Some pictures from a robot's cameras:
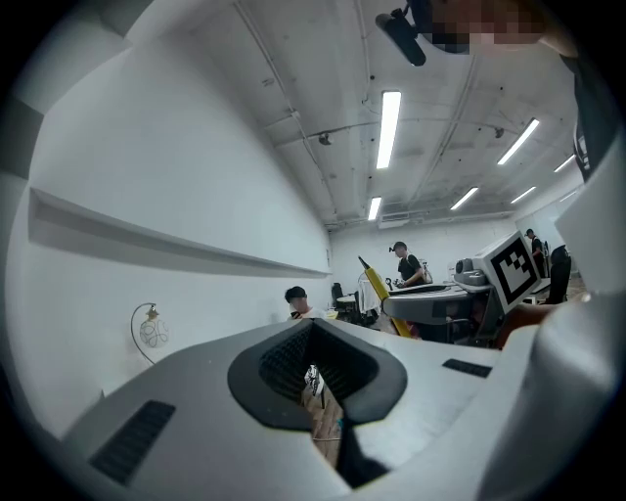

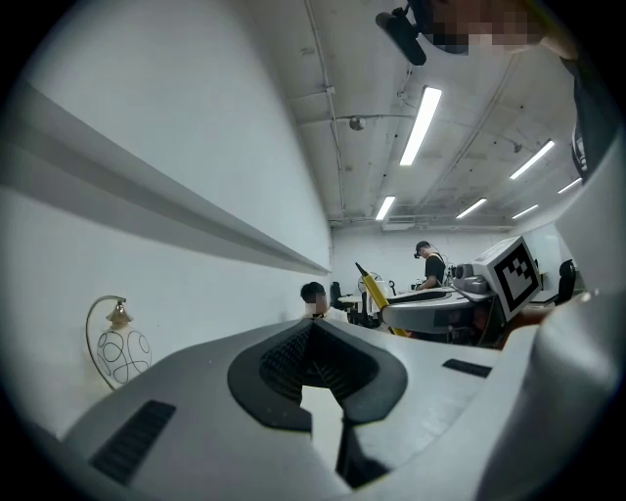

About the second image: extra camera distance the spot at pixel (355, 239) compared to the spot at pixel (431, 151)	117in
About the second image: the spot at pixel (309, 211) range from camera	77in
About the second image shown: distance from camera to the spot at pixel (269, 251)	45in
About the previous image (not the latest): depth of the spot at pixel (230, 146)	38in
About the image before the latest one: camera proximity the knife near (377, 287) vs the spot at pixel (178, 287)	the knife near (377, 287)
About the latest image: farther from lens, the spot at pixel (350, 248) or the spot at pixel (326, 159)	the spot at pixel (350, 248)
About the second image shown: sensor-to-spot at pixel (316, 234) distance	93in
